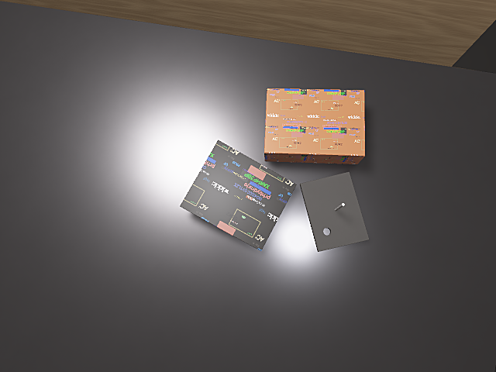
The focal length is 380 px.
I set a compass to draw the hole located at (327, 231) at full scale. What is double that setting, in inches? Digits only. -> 0.5
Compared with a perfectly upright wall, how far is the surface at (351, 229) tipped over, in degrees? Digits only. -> 90
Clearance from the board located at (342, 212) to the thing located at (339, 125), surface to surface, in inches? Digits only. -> 0.6
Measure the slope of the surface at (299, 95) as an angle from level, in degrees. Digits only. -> 0
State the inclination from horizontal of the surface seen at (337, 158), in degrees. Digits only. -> 89
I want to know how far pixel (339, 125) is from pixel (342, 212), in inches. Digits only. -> 5.9
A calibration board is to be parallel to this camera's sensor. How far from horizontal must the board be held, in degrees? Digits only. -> 11
